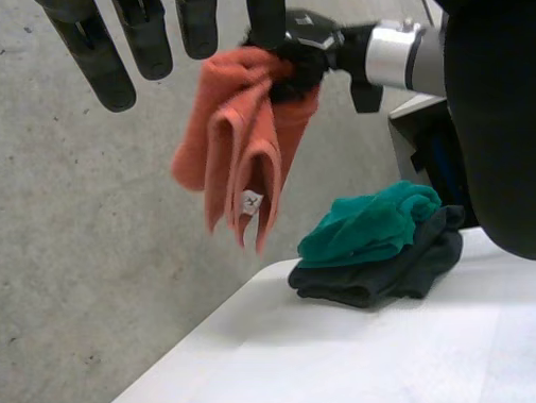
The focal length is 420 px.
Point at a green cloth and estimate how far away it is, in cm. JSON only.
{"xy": [365, 228], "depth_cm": 60.2}
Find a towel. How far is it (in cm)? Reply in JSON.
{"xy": [360, 286], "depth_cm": 59.3}
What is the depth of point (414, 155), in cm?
185.3
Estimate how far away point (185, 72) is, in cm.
92.6
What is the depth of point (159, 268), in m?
0.773
